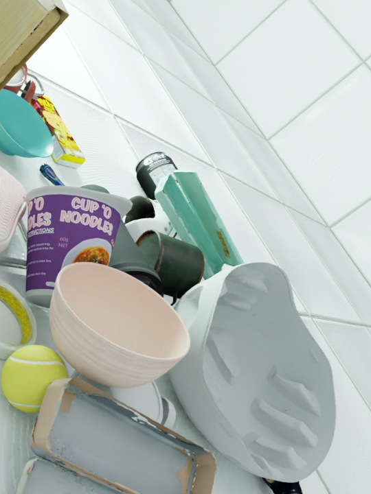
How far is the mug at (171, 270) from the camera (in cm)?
89.5
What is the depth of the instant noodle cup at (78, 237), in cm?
73.8
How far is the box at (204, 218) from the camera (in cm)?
100.6
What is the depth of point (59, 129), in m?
1.07
